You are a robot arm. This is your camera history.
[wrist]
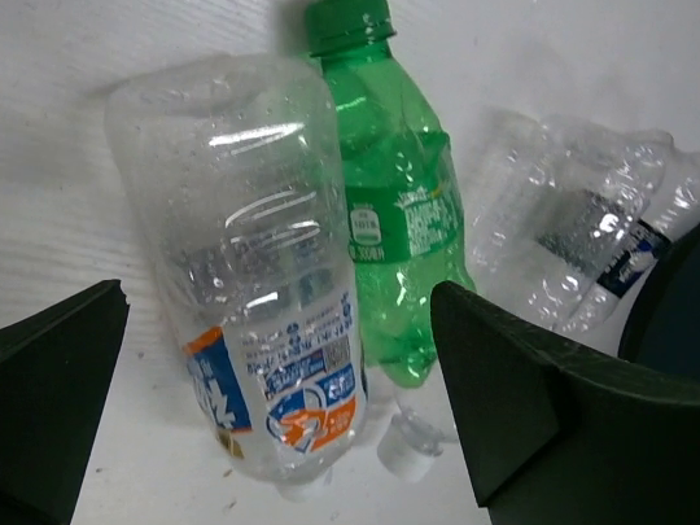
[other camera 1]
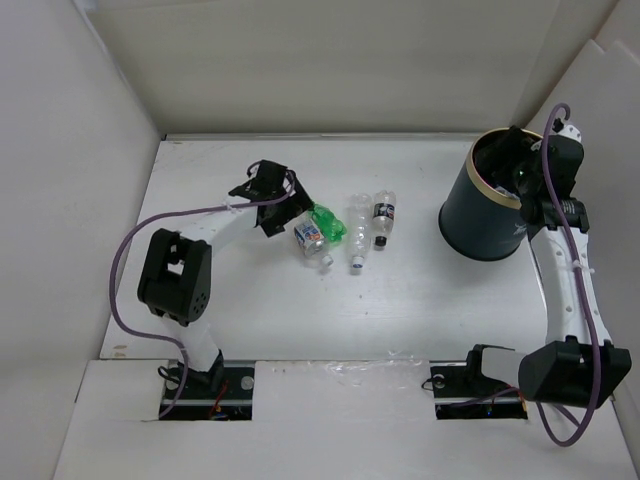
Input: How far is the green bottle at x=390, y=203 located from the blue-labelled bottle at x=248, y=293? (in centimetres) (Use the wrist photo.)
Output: 6.2 cm
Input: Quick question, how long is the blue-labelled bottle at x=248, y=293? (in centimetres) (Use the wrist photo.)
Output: 16.6 cm
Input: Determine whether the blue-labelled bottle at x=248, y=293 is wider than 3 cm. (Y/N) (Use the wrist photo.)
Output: Y
